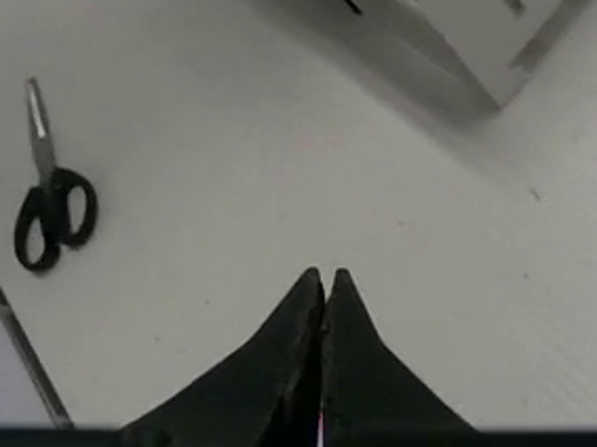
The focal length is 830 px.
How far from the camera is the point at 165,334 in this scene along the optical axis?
1.447 ft

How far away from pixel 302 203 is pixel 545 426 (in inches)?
6.51

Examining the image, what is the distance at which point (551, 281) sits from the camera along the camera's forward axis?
0.332 meters

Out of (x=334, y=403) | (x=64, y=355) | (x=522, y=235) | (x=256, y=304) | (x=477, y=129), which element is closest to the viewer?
(x=334, y=403)

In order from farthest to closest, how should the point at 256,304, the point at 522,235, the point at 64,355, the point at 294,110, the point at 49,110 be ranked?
the point at 49,110 > the point at 64,355 > the point at 294,110 > the point at 256,304 > the point at 522,235

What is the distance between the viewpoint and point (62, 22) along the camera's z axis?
599mm

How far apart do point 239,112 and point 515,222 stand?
0.182 metres

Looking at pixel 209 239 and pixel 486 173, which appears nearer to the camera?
pixel 486 173

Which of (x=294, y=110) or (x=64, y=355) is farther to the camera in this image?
(x=64, y=355)

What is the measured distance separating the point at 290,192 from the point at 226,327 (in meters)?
0.075

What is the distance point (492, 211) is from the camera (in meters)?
0.358

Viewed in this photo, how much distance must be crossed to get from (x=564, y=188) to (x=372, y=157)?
100 mm

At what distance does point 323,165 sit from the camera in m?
0.420

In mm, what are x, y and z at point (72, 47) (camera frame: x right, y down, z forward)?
(-155, -122, 580)

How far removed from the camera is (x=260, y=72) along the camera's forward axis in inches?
18.45

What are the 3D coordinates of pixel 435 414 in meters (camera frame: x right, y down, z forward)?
(0.015, 0.020, 0.087)

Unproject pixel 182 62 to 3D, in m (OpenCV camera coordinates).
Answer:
(-0.070, -0.099, 0.509)

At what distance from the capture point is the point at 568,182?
0.343m

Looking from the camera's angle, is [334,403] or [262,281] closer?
[334,403]

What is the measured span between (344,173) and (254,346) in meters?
0.307

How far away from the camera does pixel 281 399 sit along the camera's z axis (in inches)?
3.53

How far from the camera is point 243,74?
476 mm
